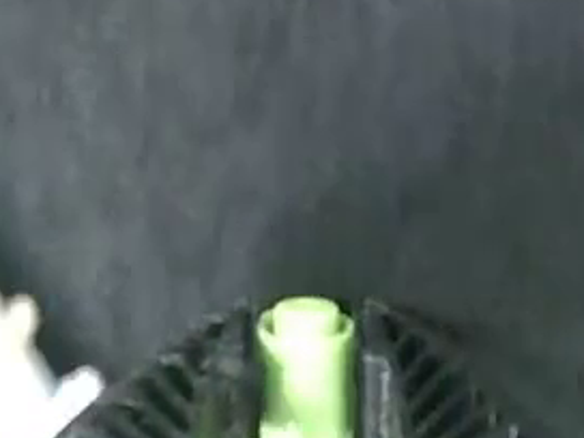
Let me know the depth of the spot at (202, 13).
11.8cm.

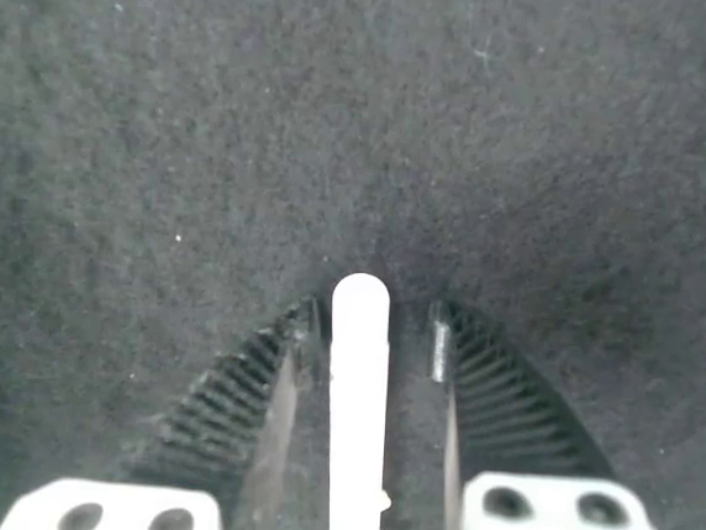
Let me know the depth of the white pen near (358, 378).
12.0cm.

